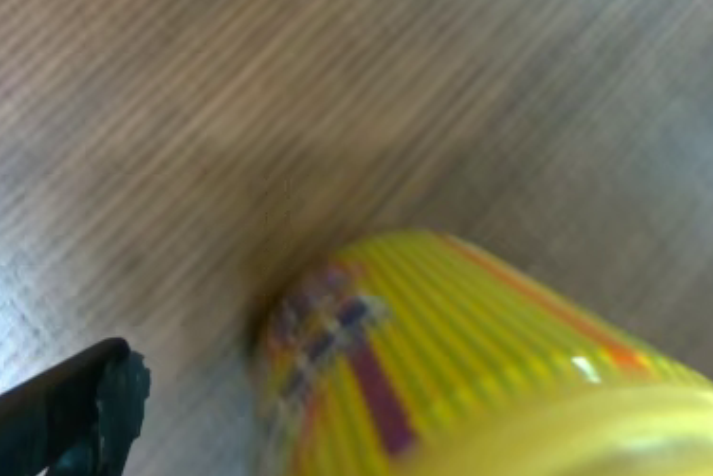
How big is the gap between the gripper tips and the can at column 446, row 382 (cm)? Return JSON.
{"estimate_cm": 3.9}
